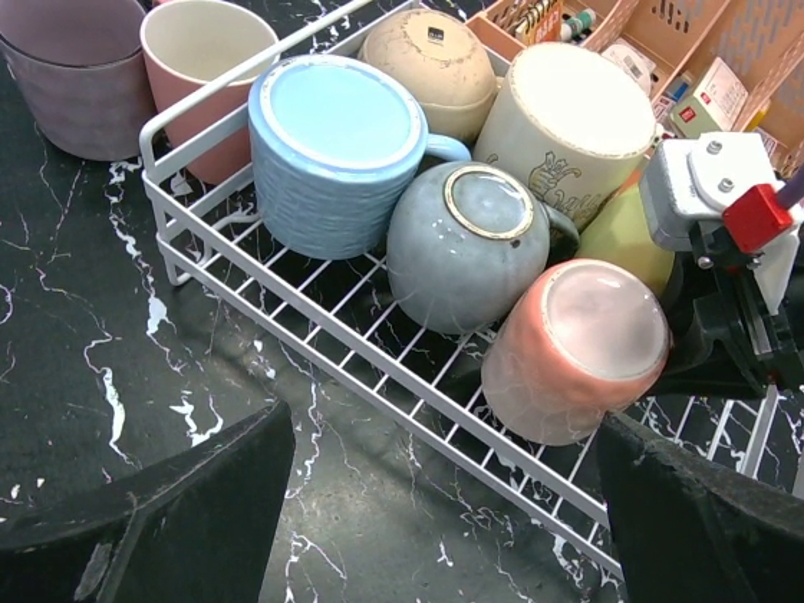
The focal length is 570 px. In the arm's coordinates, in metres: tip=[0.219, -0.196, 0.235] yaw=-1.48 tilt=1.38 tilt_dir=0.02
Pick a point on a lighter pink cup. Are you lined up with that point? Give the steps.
Lighter pink cup: pixel (579, 351)
Where the gripper would land if lowered vertically: (334, 548)
Offset right in the picture ≈ 0.098 m
Offset up in the picture ≈ 0.079 m
Picture right, in the arm's axes = (cos(yaw), sin(yaw)) = (cos(-1.48), sin(-1.48)) = (0.091, -0.996)
Picture up, in the arm's axes = (-sin(yaw), cos(yaw)) = (0.996, 0.091)
Move = offset right * picture right + offset up * picture up = 0.098 * (0.091, -0.996) + 0.079 * (0.996, 0.091) = (0.088, -0.090) m
Target = tip + move = (0.219, -0.196) + (0.088, -0.090) = (0.307, -0.286) m
Distance to move = sqrt(0.088^2 + (-0.090)^2) = 0.126 m
Lined up (within 0.02 m)? 0.126 >= 0.02, so no
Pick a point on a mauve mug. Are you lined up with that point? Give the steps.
Mauve mug: pixel (94, 125)
Where the gripper would land if lowered vertically: (334, 548)
Offset right in the picture ≈ -0.192 m
Offset up in the picture ≈ 0.253 m
Picture right, in the arm's axes = (cos(yaw), sin(yaw)) = (cos(-1.48), sin(-1.48)) = (0.091, -0.996)
Picture up, in the arm's axes = (-sin(yaw), cos(yaw)) = (0.996, 0.091)
Move = offset right * picture right + offset up * picture up = -0.192 * (0.091, -0.996) + 0.253 * (0.996, 0.091) = (0.235, 0.214) m
Target = tip + move = (0.219, -0.196) + (0.235, 0.214) = (0.454, 0.018) m
Distance to move = sqrt(0.235^2 + 0.214^2) = 0.318 m
Lined up (within 0.02 m)? 0.318 >= 0.02, so no
